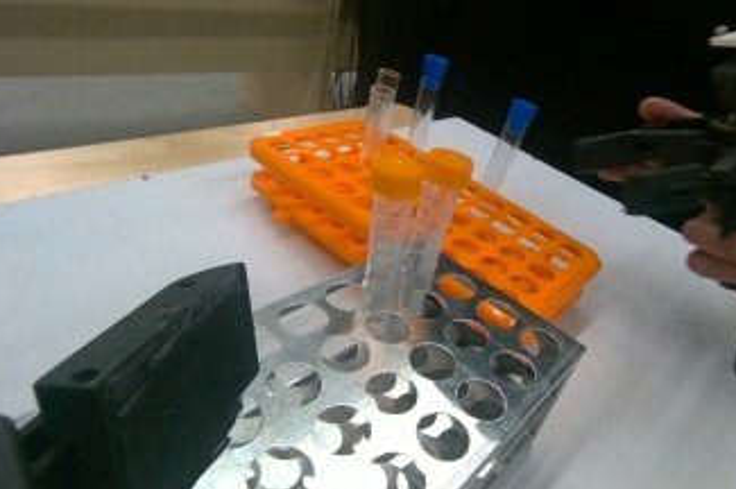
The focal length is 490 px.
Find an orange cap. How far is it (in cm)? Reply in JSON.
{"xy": [395, 168], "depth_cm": 18.9}
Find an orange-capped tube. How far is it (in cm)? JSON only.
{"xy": [449, 164], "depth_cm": 20.7}
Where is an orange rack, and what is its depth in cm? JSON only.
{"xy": [506, 243], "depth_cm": 32.4}
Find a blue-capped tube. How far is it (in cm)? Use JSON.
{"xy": [521, 107], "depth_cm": 31.8}
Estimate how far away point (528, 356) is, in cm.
20.4
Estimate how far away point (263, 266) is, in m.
0.322
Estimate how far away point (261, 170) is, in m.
0.367
